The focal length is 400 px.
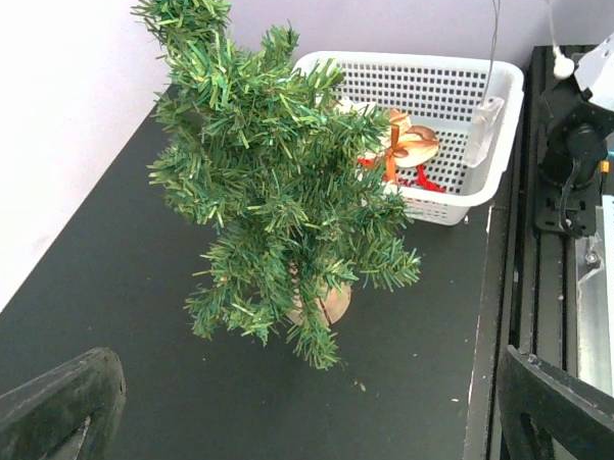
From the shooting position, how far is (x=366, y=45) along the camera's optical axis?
0.83 metres

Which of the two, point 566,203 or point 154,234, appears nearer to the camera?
point 566,203

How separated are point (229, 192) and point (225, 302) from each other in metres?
0.09

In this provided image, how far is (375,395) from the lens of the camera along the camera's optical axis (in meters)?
0.45

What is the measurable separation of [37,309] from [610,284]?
795 mm

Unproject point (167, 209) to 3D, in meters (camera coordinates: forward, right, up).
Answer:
(0.686, -0.239, 0.035)

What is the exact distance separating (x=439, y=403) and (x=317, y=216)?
0.27 metres

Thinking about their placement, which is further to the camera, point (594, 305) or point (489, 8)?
point (489, 8)

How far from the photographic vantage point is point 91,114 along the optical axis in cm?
74.2

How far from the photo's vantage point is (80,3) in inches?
27.03

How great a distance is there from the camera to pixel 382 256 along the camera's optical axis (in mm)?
333

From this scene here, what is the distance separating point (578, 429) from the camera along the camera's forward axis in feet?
0.22

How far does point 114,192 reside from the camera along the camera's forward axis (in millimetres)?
740

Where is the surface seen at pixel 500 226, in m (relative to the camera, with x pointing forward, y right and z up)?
(0.541, 0.263, 0.004)

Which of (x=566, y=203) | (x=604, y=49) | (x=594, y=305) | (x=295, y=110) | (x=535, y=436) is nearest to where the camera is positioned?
(x=535, y=436)

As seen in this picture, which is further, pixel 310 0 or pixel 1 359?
pixel 310 0

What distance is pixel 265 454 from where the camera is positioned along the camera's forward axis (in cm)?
43.8

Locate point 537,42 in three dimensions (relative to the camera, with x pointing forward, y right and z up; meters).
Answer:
(0.717, 0.418, 0.340)

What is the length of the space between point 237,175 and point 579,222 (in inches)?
17.59

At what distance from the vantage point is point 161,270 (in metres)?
0.61

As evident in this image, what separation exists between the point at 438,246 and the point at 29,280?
65.2 centimetres

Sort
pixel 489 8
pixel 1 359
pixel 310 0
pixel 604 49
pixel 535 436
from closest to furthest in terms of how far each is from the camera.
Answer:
pixel 535 436, pixel 604 49, pixel 1 359, pixel 489 8, pixel 310 0

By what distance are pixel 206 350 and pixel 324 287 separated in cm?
24.3
